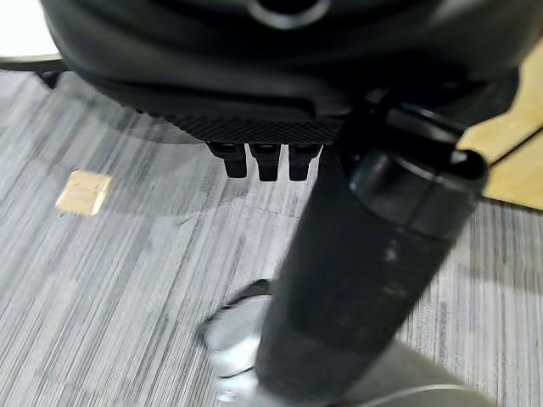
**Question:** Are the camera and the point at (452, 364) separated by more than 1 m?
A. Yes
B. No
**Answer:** B.

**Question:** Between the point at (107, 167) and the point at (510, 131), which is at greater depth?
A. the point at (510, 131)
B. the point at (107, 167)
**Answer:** B.

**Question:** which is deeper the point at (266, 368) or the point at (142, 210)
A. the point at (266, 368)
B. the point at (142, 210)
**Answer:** B.

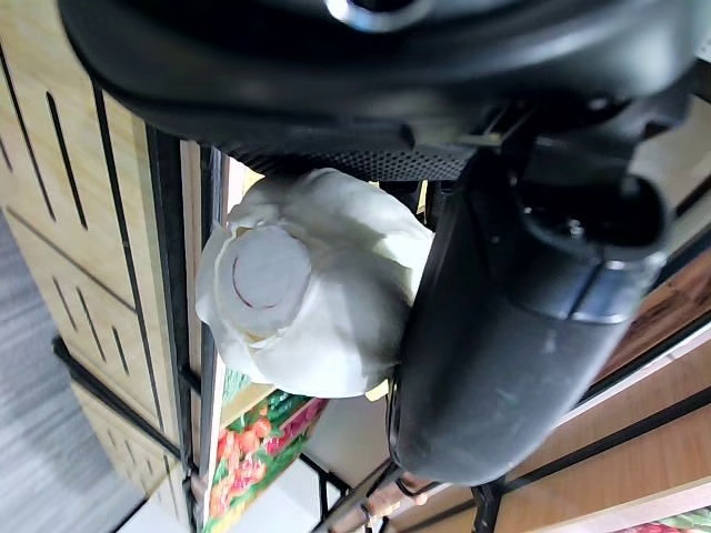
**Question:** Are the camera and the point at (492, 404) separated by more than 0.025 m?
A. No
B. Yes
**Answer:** B.

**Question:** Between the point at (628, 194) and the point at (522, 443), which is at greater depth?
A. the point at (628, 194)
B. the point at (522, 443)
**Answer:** B.

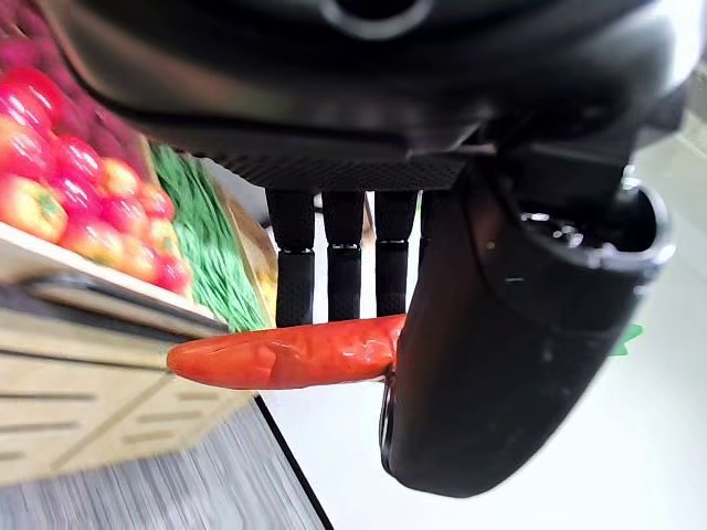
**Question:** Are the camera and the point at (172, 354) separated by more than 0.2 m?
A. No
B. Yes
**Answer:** A.

